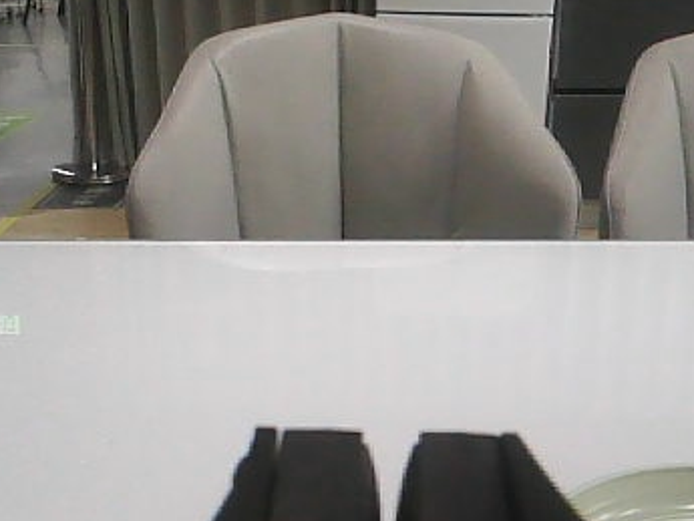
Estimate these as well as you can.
How far from the camera would you say the spot at pixel x=326, y=214 is?
a: 98 inches
b: 46 inches
=> b
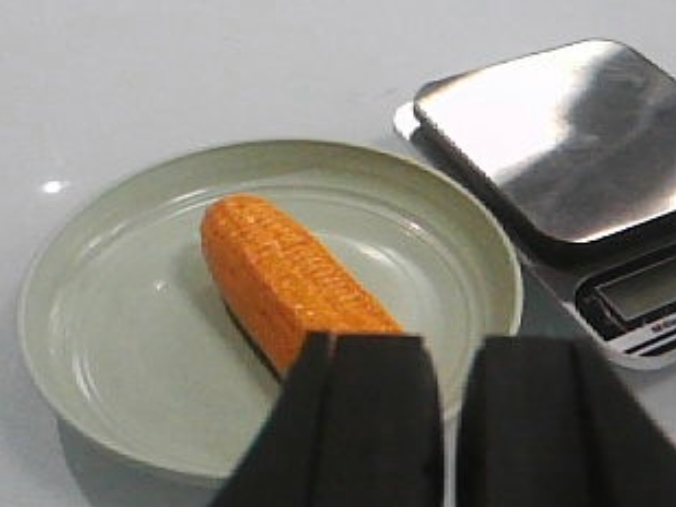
How far from the camera would you say the spot at pixel x=250, y=435 is?
a: 16 inches
b: 10 inches
=> a
